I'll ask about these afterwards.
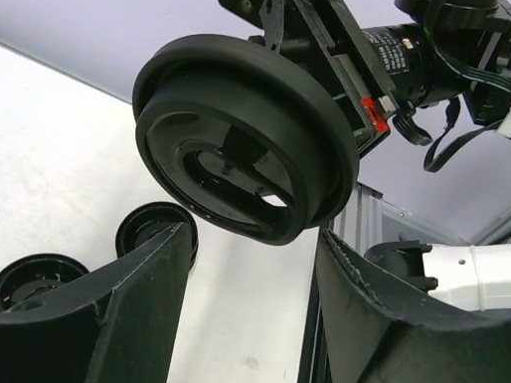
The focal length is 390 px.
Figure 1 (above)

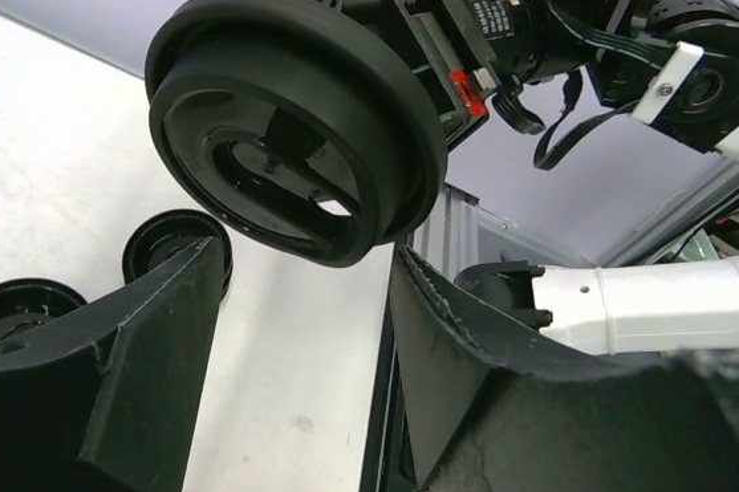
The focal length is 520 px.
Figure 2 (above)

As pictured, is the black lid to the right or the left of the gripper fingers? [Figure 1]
Left.
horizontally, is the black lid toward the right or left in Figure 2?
Left.
